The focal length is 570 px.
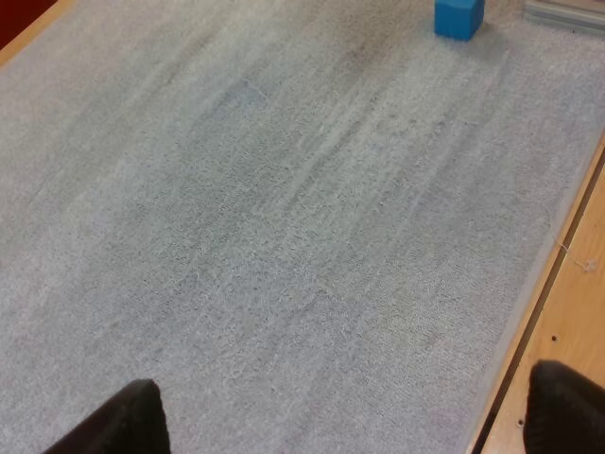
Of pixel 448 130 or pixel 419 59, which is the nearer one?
pixel 448 130

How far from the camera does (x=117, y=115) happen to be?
626mm

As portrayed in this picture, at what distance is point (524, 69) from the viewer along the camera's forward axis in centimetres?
57.1

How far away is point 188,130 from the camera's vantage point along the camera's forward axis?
1.960 feet

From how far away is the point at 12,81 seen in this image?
0.688m

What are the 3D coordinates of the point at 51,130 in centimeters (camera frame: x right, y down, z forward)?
(-28.5, -11.6, 62.9)

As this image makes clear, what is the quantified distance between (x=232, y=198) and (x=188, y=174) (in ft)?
0.189

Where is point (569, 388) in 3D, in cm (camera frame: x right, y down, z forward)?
(3.7, 2.2, 8.4)

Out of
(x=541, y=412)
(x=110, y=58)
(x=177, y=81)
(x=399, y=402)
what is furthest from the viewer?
(x=110, y=58)

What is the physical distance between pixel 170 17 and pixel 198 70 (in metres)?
0.116

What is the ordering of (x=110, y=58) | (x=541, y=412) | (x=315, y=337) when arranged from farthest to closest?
(x=110, y=58) > (x=315, y=337) > (x=541, y=412)

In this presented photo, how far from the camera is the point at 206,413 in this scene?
426 mm

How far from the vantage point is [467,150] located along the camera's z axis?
20.70 inches

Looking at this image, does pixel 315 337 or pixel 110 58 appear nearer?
pixel 315 337

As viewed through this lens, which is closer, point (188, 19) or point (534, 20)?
point (534, 20)

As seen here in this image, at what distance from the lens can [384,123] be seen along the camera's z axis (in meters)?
0.561

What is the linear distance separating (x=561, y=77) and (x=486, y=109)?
0.081 meters

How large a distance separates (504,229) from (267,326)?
0.209m

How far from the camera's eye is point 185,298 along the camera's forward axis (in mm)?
484

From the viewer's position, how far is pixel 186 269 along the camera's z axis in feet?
1.643

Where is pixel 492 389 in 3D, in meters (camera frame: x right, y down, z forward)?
(0.125, 0.106, 0.405)

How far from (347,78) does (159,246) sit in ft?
0.855

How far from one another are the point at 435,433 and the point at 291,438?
0.099 metres
